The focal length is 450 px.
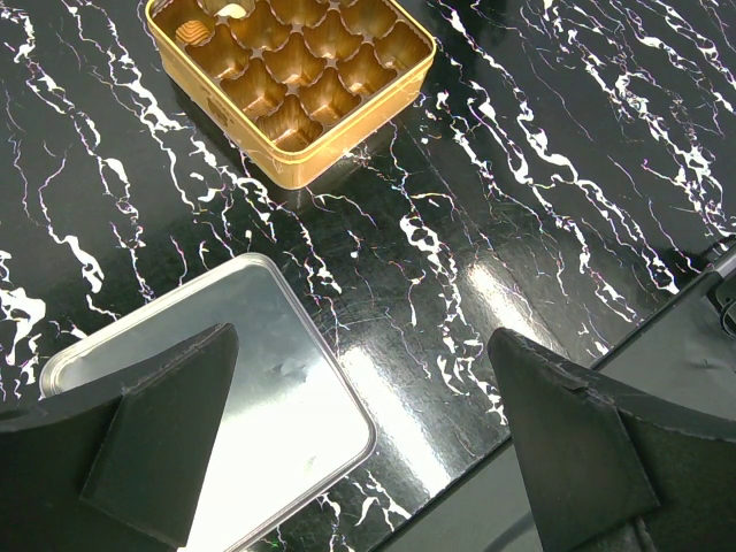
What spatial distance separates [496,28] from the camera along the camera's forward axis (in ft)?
1.581

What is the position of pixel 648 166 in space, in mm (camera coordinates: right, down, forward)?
(293, -120, 467)

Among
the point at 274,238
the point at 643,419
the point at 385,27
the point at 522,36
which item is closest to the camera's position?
the point at 643,419

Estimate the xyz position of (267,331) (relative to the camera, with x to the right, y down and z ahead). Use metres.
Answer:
(-0.081, 0.041, 0.354)

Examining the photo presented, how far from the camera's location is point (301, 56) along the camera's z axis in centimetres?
38.4

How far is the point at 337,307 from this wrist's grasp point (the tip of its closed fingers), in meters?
0.222

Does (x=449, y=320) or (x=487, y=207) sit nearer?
(x=449, y=320)

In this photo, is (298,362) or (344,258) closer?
(298,362)

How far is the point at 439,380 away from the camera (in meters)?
0.368

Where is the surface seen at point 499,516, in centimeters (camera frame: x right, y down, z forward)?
(10.0, 18.3, 34.3)

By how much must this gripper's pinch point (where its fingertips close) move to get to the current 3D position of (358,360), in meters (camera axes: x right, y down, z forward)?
(-0.007, 0.045, 0.212)

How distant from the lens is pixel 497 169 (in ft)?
1.421

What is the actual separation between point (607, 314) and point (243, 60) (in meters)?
0.396

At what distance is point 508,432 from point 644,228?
0.827 feet

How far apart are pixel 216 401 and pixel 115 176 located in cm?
31.4

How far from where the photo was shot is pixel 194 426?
114mm

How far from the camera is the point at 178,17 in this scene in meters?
0.373

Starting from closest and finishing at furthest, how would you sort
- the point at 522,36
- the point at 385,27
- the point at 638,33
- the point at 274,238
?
the point at 274,238
the point at 385,27
the point at 522,36
the point at 638,33

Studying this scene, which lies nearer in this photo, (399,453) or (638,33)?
(399,453)

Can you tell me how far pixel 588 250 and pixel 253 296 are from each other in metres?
0.312

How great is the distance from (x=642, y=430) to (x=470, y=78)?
1.488ft

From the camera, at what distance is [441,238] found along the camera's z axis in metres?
0.403

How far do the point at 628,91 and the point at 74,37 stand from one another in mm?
558

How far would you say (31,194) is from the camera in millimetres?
353

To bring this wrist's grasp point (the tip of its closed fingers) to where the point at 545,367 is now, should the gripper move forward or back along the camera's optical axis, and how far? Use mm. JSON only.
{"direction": "back", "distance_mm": 40}

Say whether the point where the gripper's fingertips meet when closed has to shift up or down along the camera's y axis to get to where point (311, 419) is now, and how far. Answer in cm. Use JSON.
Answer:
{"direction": "down", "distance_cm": 8.7}

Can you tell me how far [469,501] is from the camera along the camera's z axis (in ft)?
1.123
